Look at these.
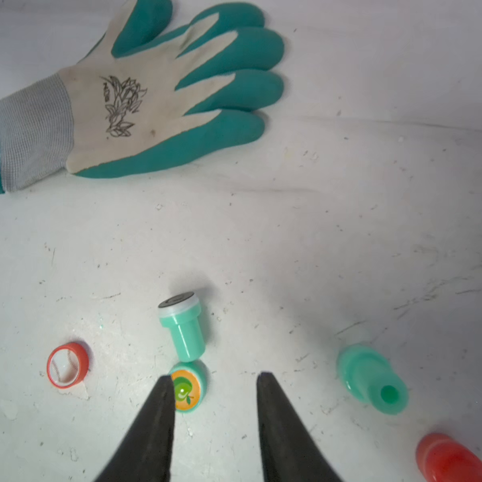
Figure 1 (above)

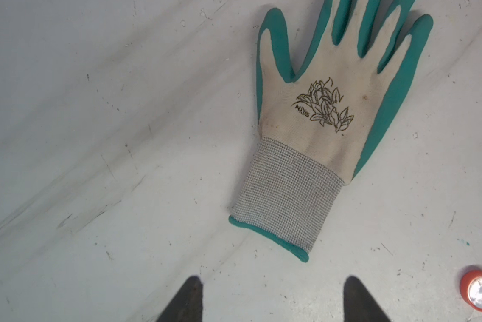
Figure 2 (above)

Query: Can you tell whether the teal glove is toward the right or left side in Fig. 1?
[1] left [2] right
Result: 1
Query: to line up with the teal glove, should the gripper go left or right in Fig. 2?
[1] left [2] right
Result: 2
